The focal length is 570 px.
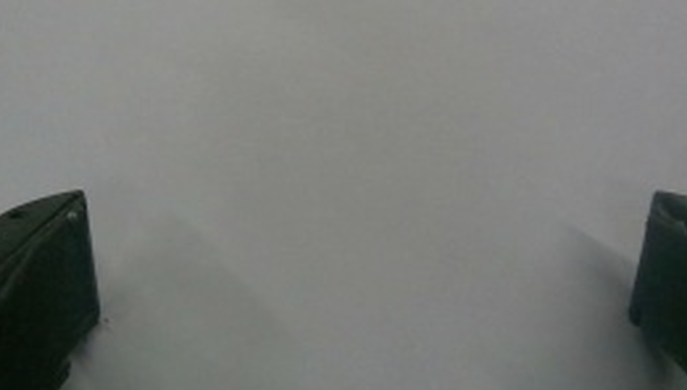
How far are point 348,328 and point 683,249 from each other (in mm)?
52

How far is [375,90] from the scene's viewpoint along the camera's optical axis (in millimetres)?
121

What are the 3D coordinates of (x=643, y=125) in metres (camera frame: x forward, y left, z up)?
(0.119, -0.061, 0.014)

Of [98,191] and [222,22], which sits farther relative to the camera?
[222,22]

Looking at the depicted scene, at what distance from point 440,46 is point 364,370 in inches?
2.79

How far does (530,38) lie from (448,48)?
0.061ft

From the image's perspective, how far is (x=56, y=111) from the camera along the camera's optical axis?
117 millimetres

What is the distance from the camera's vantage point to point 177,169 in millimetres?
113

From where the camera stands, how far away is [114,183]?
10.7cm

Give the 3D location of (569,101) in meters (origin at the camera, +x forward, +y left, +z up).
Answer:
(0.121, -0.047, 0.020)

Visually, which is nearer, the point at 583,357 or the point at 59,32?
the point at 583,357

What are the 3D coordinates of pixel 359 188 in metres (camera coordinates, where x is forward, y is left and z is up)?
(0.112, -0.003, 0.001)

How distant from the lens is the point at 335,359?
0.324 feet

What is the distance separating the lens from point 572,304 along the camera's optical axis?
4.08 inches

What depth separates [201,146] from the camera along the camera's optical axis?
11.4cm

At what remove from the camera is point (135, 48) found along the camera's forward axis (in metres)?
0.12

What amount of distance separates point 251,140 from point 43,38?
0.169ft

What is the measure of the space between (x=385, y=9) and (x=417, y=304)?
0.223ft

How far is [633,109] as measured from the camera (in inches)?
4.76

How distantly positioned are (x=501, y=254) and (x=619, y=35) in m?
0.06
